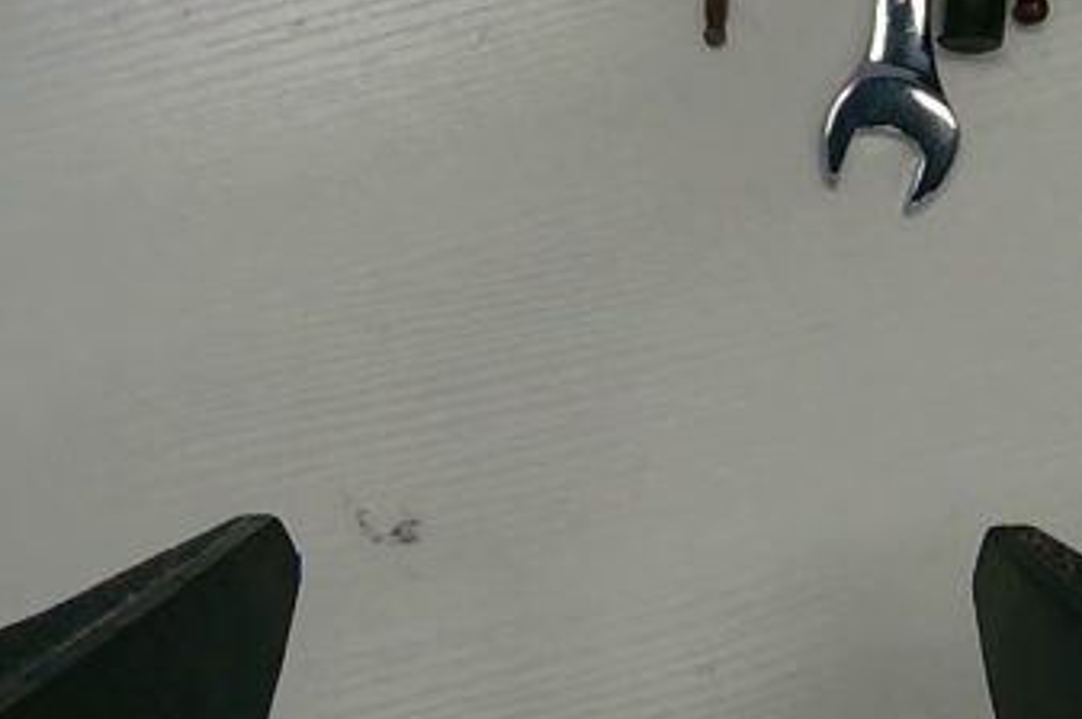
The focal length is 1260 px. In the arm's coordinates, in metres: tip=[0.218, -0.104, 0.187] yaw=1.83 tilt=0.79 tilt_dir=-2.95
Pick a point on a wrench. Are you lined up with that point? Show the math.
Wrench: pixel (897, 94)
Spot straight below the gripper: (615, 409)
Error right in the image ≈ 0.070 m
Error up in the image ≈ 0.079 m
Image right, in the arm's axes = (cos(yaw), sin(yaw)) = (cos(1.83), sin(1.83)) = (-0.256, 0.967)
Image up, in the arm's axes = (-sin(yaw), cos(yaw)) = (-0.967, -0.256)
Move = error right × image right + error up × image up = 0.070 × (-0.256, 0.967) + 0.079 × (-0.967, -0.256) = (-0.094, 0.047) m
Target = tip + move = (0.218, -0.104) + (-0.094, 0.047) = (0.124, -0.057) m
Length of the move = √((-0.094)² + 0.047²) = 0.105 m
Lined up (within 0.02 m)? 0.105 ≥ 0.02, so no
